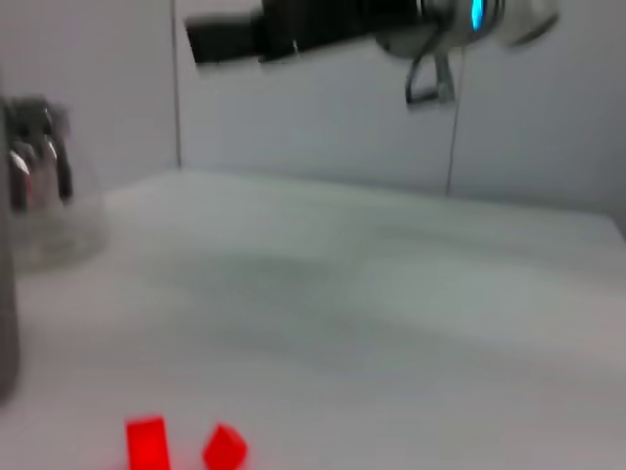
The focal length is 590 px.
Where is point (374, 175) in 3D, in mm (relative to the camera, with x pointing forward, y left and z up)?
(825, -93, 89)

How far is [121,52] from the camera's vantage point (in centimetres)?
73.4

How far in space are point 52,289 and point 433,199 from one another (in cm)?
48.5

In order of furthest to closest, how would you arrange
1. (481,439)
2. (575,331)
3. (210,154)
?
(210,154) > (575,331) > (481,439)

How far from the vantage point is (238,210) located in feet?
2.22

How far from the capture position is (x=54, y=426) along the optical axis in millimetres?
290

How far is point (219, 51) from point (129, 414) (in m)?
0.19

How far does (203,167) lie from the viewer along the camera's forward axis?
883 mm

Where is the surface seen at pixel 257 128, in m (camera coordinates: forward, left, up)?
(0.845, 0.069, 0.157)

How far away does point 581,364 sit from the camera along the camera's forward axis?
1.207ft

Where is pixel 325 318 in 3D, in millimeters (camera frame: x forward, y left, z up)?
(414, -13, -55)

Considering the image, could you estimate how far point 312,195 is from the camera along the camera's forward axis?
761mm

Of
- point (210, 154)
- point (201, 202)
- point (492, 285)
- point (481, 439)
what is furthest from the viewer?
point (210, 154)

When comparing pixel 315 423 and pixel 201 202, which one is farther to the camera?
pixel 201 202

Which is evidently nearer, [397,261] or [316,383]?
[316,383]

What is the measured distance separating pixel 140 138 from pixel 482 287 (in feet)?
1.66

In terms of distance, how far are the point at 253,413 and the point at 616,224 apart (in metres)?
0.63

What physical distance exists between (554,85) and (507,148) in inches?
3.60

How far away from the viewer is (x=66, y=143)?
48.8cm

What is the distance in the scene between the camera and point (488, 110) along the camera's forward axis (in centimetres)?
76.5

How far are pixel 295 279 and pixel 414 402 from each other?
7.18 inches

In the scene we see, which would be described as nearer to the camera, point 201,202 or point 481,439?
point 481,439

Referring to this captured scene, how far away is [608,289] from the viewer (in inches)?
19.37
